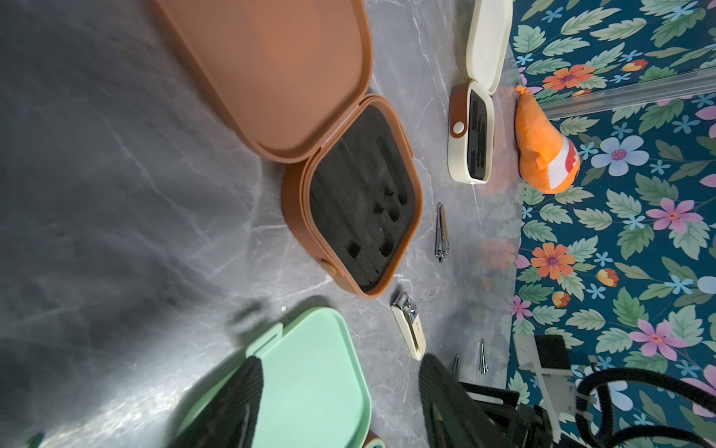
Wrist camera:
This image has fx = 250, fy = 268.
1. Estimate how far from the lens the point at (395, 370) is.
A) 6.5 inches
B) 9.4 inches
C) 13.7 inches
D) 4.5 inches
B)
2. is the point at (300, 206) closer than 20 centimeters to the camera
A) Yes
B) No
A)
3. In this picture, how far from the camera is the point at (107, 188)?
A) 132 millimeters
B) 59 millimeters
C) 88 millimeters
C)
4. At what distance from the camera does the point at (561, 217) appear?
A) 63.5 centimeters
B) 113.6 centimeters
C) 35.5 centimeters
A)
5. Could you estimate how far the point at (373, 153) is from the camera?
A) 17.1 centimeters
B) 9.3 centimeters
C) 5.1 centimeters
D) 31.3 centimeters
A)
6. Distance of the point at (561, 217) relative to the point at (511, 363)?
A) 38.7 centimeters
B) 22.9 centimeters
A)
